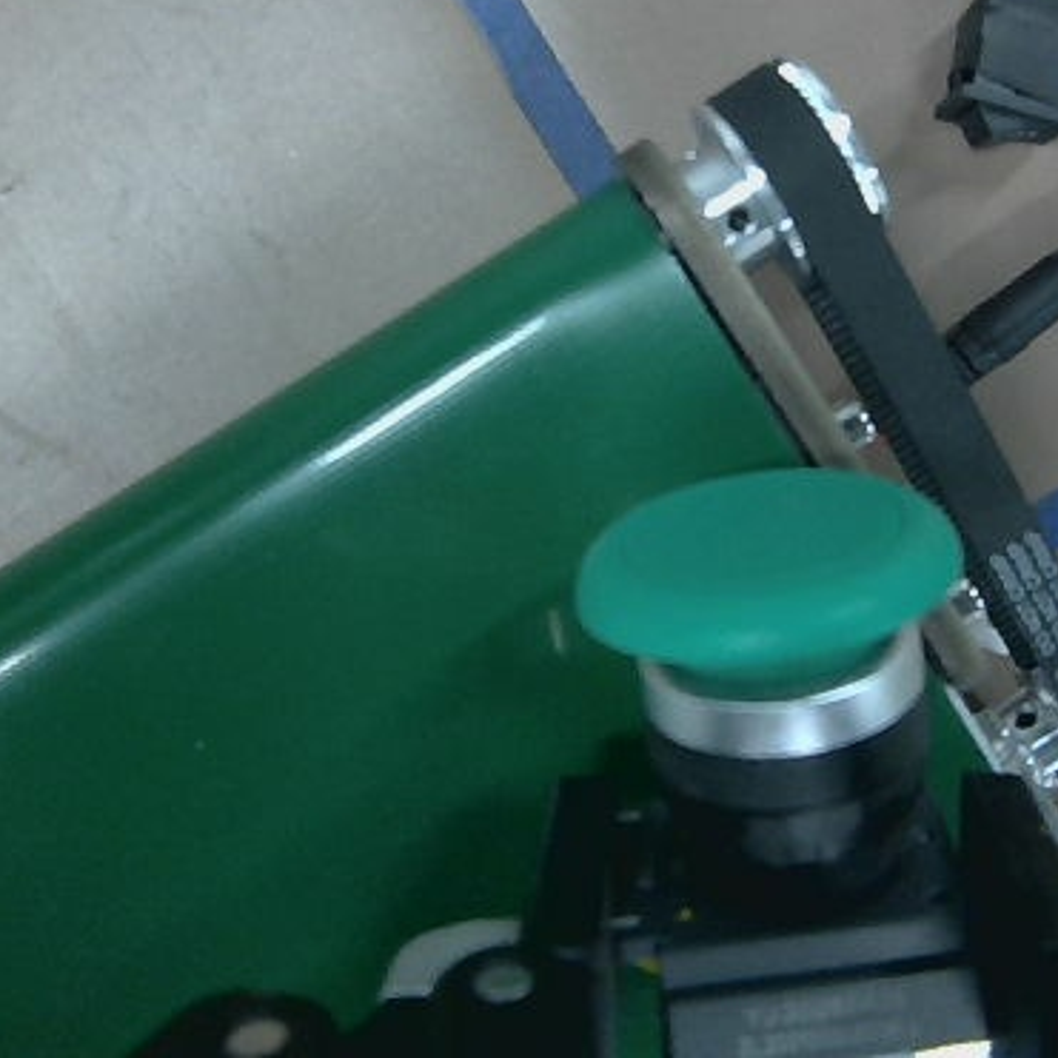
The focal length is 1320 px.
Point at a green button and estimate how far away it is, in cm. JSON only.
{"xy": [759, 580], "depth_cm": 13.1}
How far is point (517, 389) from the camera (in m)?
0.163
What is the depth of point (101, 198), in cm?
22.6
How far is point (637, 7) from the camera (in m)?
0.230
